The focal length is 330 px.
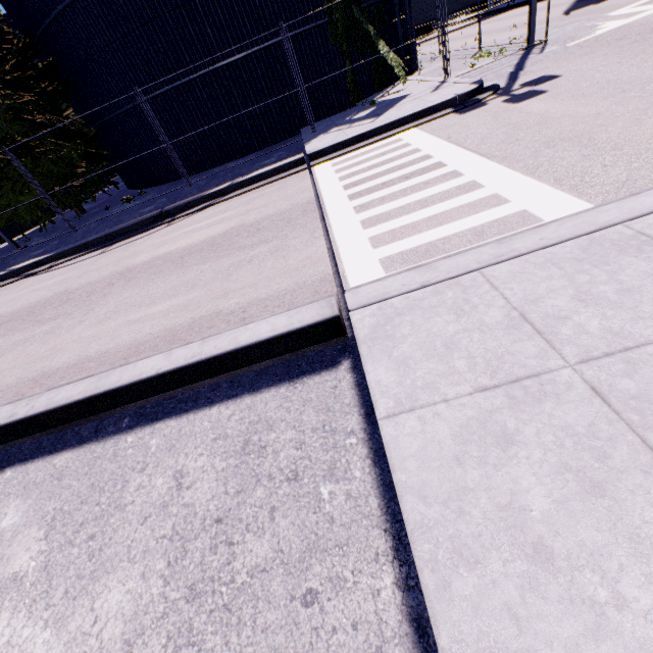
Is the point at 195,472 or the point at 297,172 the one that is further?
the point at 297,172

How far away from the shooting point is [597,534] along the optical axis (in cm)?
142

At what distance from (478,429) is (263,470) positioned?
172 centimetres

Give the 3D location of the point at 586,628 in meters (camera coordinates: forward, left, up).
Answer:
(1.24, -0.98, -1.14)

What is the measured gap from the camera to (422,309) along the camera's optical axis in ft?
9.37

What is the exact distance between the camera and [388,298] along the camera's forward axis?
10.2 feet

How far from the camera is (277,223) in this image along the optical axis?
6.51m

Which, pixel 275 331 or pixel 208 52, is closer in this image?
pixel 275 331

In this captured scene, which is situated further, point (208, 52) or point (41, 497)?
point (208, 52)

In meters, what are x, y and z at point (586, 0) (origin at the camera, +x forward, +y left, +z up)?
(17.02, -13.53, 16.99)

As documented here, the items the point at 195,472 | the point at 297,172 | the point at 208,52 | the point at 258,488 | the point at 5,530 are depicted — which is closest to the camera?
the point at 258,488

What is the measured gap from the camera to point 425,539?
160 centimetres

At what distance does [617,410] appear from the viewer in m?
1.76

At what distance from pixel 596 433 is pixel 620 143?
492 centimetres

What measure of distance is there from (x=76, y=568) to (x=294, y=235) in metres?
4.97

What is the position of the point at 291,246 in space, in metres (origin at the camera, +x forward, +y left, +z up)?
(5.46, 0.59, 1.34)

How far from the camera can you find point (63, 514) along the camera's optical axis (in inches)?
119

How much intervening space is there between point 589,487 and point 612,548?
0.25 meters

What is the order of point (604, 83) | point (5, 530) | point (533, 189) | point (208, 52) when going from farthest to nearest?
1. point (208, 52)
2. point (604, 83)
3. point (533, 189)
4. point (5, 530)

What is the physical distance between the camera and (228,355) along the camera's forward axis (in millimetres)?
3346

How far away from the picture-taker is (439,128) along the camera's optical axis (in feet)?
26.1

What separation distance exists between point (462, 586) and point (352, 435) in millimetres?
1337

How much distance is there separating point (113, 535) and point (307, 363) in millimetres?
2199
